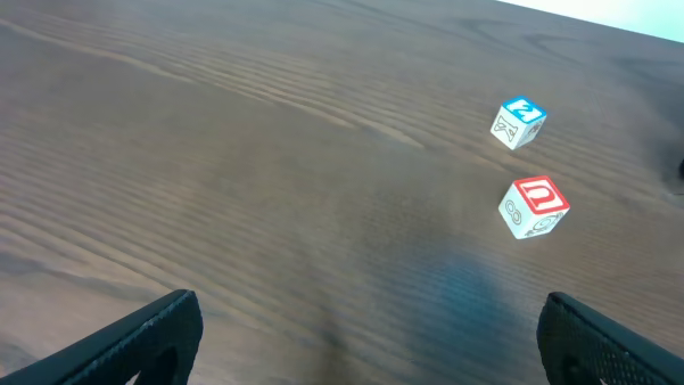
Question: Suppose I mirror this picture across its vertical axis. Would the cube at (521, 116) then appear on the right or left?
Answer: left

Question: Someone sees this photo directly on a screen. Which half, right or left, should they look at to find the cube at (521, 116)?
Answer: right

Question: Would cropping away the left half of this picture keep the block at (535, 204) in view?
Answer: yes

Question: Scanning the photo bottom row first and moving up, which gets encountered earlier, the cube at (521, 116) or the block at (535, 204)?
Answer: the block

